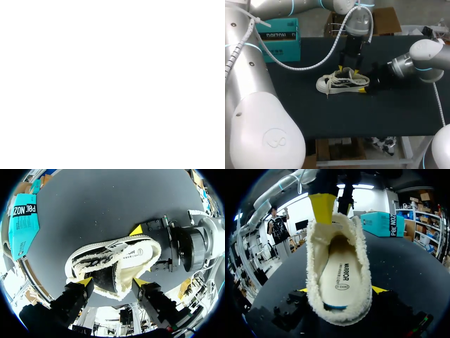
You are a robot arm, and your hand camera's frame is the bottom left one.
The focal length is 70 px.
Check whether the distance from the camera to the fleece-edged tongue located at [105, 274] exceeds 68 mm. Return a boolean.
true

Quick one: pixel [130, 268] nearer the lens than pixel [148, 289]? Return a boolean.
false

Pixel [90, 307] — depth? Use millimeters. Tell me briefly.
Pixel [90, 307] has a depth from the camera of 1419 mm.

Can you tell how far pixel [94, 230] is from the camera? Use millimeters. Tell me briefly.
From the lens, pixel [94, 230] is about 180 mm away.

